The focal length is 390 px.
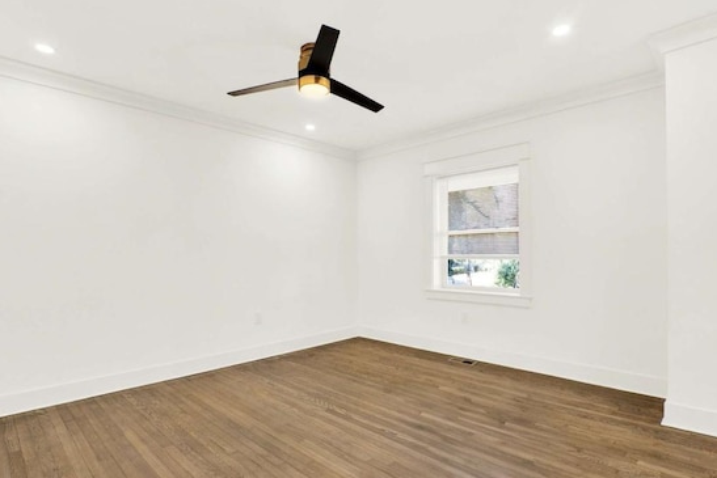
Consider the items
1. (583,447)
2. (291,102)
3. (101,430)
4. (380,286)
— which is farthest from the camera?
(380,286)

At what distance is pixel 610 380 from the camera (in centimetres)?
325

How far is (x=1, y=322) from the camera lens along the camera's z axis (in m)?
3.04

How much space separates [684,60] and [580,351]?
2.44 metres

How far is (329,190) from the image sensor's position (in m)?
5.35

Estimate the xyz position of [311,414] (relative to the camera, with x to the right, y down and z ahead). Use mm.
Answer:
(-347, 1314, 2863)

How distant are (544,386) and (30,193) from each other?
456 cm

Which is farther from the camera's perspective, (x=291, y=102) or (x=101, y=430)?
(x=291, y=102)

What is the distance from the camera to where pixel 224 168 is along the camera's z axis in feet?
14.2

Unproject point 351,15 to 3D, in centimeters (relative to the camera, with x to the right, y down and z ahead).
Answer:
(-3, -140, 250)

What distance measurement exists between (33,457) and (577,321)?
4.18 metres

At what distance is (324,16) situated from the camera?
2.51 m

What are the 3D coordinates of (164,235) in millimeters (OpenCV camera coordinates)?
(-1877, -31, 3879)

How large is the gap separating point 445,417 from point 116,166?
11.5ft

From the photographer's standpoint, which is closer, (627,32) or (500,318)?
(627,32)

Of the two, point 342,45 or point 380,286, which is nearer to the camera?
point 342,45

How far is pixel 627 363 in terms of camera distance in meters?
3.18

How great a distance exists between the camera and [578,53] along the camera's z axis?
289 centimetres

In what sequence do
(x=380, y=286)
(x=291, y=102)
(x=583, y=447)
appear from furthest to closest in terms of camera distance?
(x=380, y=286), (x=291, y=102), (x=583, y=447)

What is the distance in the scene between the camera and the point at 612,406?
2841 millimetres

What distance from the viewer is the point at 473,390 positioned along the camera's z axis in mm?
3264

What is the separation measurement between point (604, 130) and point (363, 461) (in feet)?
11.1

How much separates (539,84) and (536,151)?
2.21ft
